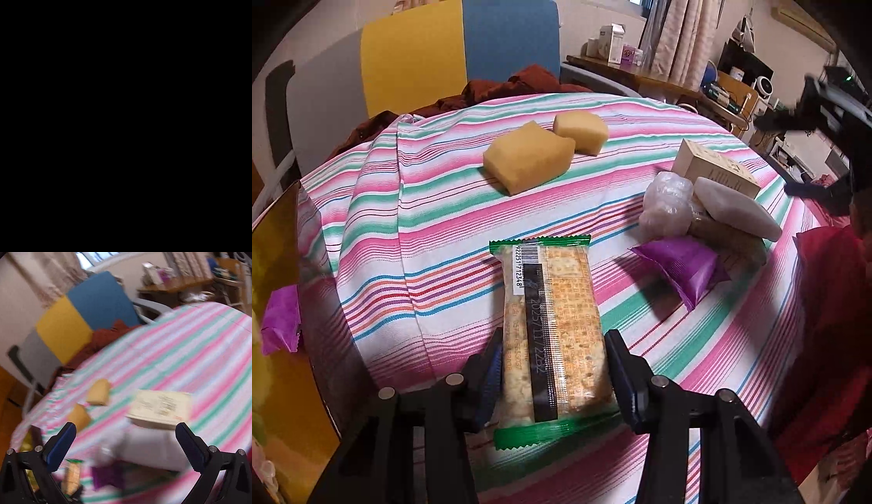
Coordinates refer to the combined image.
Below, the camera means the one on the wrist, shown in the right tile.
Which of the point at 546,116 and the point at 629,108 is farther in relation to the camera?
the point at 629,108

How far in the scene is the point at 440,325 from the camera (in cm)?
11.7

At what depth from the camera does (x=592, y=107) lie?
333 mm

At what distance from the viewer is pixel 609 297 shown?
0.140 m

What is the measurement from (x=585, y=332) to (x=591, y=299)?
0.019 meters

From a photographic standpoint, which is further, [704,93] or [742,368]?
[704,93]

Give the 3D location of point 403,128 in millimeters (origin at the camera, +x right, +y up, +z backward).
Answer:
(-211, 193, -235)

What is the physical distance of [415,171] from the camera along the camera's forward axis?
0.192m

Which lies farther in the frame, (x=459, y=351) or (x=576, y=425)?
(x=459, y=351)

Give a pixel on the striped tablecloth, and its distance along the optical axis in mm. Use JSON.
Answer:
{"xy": [438, 217], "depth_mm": 161}

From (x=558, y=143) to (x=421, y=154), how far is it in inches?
6.03

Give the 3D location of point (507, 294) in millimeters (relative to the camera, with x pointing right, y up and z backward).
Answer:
(-25, -13, -116)

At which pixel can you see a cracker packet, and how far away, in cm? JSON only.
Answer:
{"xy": [553, 333], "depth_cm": 10.1}

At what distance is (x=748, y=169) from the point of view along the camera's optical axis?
0.327 m

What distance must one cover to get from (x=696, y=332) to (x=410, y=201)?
23.5 cm

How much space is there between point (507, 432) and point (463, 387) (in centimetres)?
2.6

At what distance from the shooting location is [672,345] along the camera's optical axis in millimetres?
126

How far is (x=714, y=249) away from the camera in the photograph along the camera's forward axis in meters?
0.176

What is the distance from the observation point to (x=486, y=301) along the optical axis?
0.427 feet
